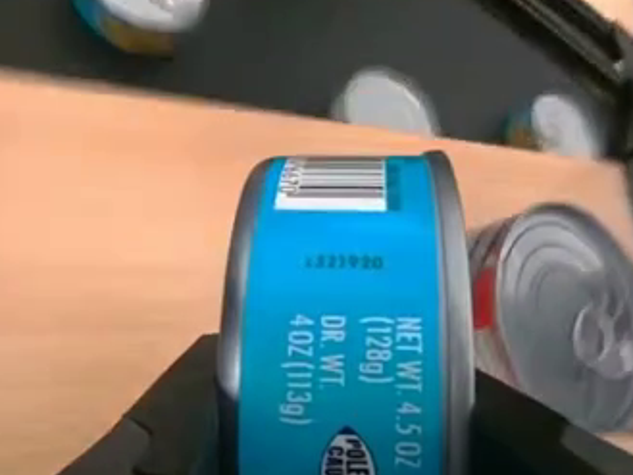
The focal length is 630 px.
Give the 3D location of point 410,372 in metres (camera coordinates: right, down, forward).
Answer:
(0.012, 0.017, 0.080)

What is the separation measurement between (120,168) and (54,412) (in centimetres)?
8.9

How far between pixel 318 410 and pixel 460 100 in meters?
0.52

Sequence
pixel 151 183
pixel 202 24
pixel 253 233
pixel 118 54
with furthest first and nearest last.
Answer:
pixel 202 24 > pixel 118 54 > pixel 151 183 > pixel 253 233

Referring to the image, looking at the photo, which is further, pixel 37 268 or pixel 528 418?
pixel 37 268

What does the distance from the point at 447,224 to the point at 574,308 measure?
0.550 ft

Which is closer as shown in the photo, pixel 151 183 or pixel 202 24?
pixel 151 183

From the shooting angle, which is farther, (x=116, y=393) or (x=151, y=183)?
(x=151, y=183)

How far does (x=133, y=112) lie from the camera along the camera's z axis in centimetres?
23.4

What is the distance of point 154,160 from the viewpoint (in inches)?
9.12

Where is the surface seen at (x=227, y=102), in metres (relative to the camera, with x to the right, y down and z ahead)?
(-0.063, -0.094, 0.437)

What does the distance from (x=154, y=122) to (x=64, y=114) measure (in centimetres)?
3.4

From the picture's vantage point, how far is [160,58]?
16.50 inches

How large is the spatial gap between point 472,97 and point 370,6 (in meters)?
0.12

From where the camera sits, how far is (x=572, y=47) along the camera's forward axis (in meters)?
0.66

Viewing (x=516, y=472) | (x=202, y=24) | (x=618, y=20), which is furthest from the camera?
(x=618, y=20)

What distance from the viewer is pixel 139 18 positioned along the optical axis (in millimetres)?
381

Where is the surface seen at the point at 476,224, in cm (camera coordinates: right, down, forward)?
(7.7, -0.6, 31.1)

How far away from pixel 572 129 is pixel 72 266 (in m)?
0.51

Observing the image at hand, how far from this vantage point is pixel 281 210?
0.09m

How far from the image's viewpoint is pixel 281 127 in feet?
0.88

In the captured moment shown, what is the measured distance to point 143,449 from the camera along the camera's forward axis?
0.210ft

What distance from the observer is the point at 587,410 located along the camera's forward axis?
0.739 feet
